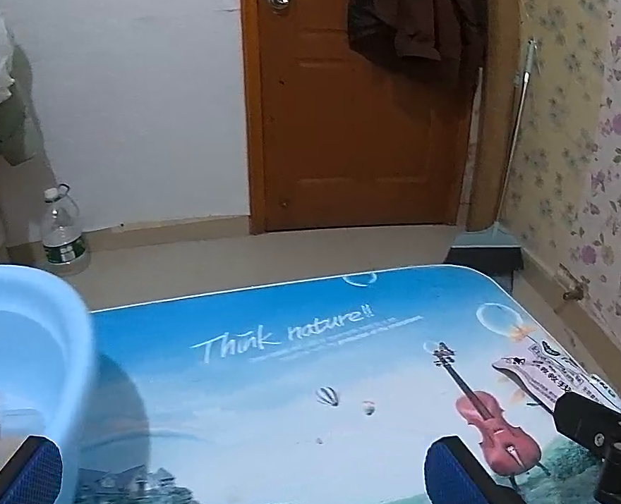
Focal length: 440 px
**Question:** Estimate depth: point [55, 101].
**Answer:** 1.28 m

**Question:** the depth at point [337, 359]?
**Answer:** 0.32 m

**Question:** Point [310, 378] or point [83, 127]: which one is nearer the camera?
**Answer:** point [310, 378]

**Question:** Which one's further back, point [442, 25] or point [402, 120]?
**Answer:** point [402, 120]

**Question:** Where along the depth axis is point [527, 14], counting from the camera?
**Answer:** 1.29 m

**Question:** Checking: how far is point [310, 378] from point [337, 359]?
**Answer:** 0.03 m

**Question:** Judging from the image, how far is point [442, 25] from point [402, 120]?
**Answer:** 0.44 m

